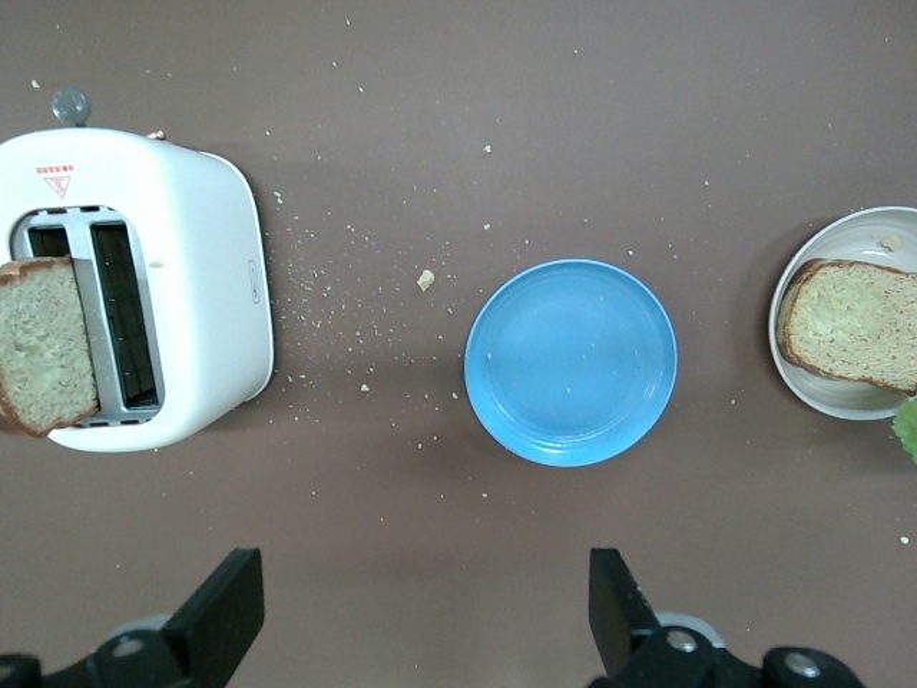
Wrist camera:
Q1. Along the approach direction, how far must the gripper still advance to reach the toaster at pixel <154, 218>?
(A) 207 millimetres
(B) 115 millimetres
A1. (A)

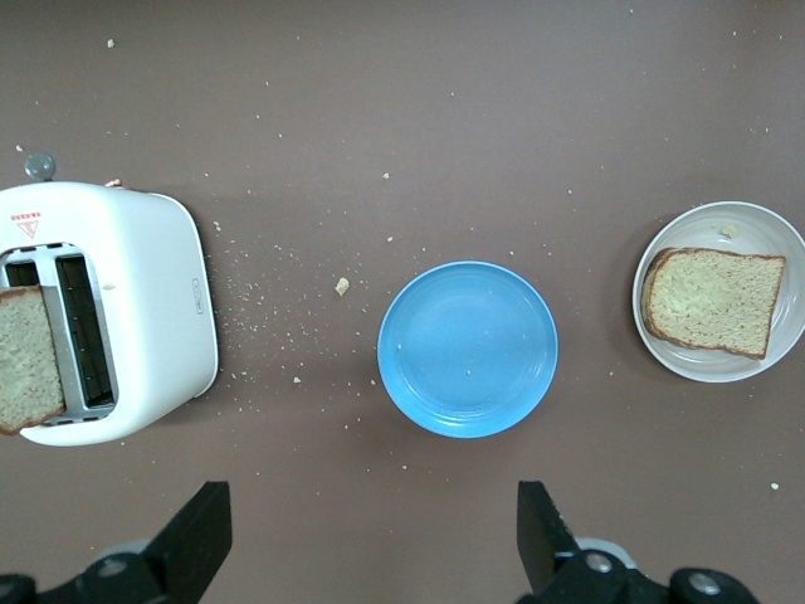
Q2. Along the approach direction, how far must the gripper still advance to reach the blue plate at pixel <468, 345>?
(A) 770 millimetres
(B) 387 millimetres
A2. (B)

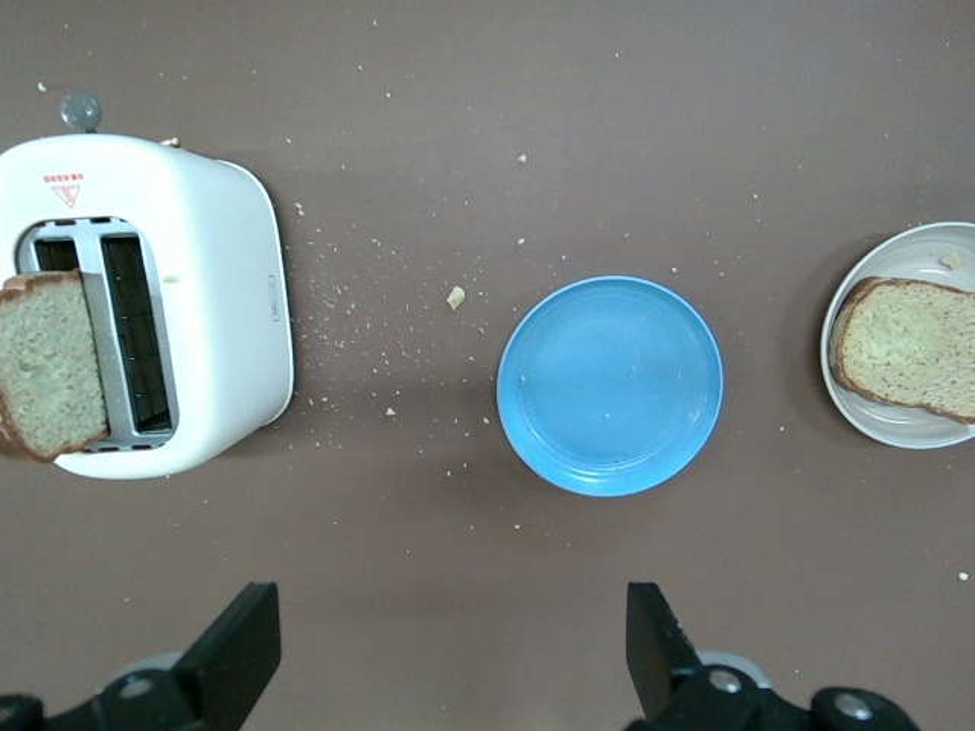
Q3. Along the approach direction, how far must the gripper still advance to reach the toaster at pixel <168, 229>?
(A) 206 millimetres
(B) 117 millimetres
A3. (A)

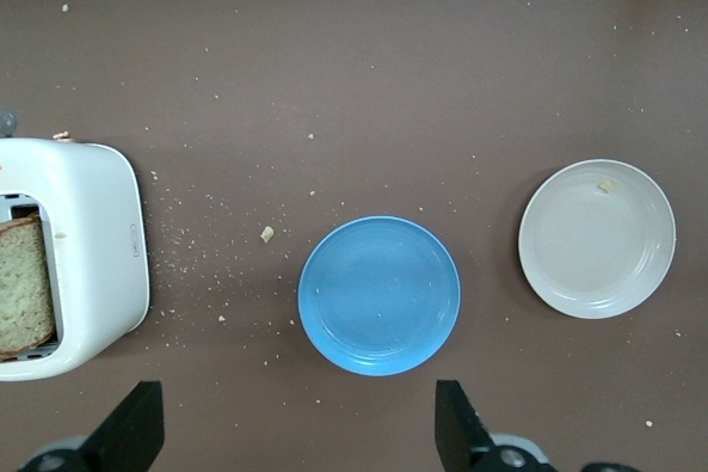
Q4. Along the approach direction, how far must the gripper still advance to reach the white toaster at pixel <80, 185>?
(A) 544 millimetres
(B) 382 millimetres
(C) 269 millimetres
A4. (C)

